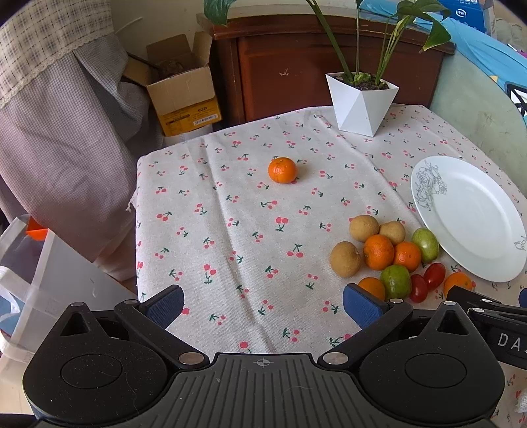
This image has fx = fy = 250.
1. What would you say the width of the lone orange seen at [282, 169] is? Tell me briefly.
Edge to edge, the lone orange seen at [282, 169] spans 0.034m.
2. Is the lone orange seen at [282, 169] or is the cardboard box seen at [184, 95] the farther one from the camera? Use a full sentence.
Measured from the camera, the farther of the lone orange seen at [282, 169] and the cardboard box seen at [184, 95] is the cardboard box.
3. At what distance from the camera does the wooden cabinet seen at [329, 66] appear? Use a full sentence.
In camera coordinates, the wooden cabinet seen at [329, 66] has a depth of 0.318m.
